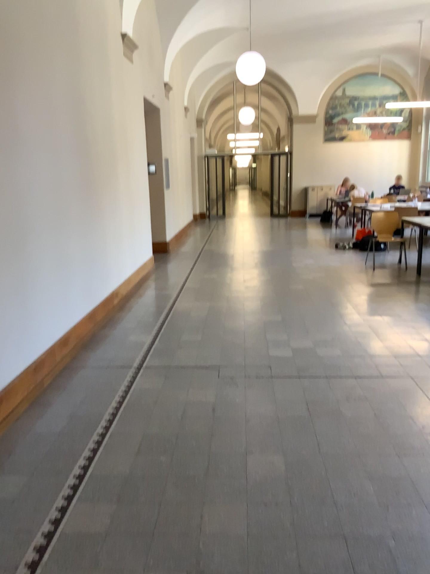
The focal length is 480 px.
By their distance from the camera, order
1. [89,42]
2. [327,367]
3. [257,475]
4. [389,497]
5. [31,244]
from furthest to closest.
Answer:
[89,42] → [327,367] → [31,244] → [257,475] → [389,497]

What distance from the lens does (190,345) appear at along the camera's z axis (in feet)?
14.1

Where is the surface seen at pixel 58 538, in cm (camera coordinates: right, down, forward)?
(-66, 109, 203)

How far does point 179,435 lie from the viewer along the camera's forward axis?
2.81m

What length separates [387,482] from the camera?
233 cm

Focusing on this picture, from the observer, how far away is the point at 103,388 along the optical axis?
11.4 feet

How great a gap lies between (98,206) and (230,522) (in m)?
3.64

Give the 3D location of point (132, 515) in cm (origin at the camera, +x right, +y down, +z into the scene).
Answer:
(-37, 105, 214)

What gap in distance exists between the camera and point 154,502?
223 cm

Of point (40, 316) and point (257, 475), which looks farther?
point (40, 316)

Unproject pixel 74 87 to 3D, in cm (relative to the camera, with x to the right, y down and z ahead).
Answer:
(-126, -174, 432)

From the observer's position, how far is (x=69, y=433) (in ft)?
9.36

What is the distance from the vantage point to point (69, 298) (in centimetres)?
410

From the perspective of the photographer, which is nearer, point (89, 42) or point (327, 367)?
point (327, 367)

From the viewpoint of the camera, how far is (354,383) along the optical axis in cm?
342

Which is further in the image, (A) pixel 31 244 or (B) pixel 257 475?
(A) pixel 31 244

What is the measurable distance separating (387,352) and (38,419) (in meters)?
2.75

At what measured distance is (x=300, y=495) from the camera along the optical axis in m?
2.25

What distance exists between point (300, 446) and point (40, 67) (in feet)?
10.5

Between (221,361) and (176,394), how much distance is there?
68cm

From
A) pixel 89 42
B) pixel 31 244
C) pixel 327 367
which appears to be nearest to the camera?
pixel 31 244

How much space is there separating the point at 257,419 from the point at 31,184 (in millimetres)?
2219

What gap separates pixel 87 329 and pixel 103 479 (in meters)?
2.31
